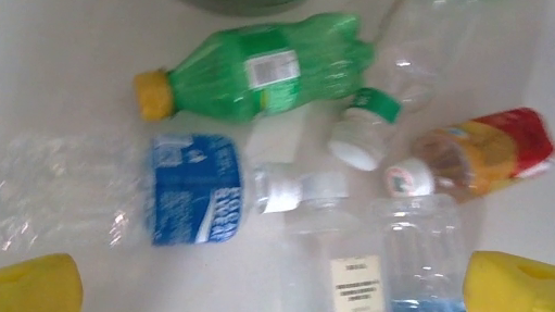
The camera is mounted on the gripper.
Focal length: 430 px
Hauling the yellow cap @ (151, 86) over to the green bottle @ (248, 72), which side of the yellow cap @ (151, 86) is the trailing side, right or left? left
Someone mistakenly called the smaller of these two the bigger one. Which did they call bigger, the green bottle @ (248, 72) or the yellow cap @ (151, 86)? the yellow cap
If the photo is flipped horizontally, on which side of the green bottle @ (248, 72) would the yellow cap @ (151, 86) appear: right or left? right
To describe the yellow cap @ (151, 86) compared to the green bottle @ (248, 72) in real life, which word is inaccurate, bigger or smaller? bigger
